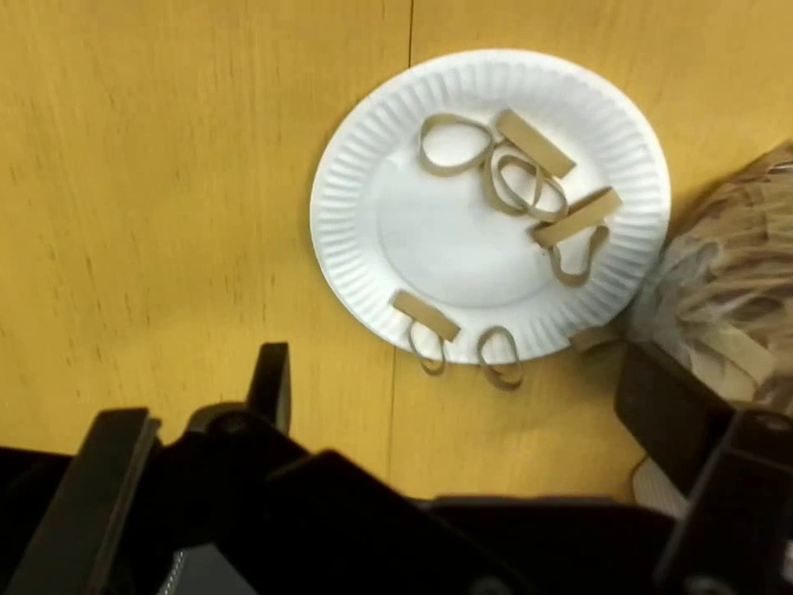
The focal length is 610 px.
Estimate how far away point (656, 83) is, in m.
0.35
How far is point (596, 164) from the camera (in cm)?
37.5
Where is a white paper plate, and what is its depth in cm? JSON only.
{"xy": [457, 240], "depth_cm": 42.3}
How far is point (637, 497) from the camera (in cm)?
50.4
